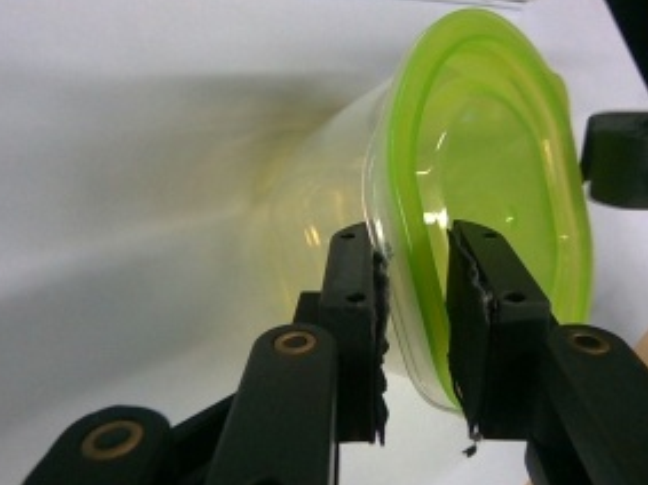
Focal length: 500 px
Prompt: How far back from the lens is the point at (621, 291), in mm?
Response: 284 mm

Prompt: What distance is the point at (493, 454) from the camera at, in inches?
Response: 7.3 in

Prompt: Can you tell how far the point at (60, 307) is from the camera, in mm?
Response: 122 mm

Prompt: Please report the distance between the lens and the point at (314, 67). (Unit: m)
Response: 0.195 m

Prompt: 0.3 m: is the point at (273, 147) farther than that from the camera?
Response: no

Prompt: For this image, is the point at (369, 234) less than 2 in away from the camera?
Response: no

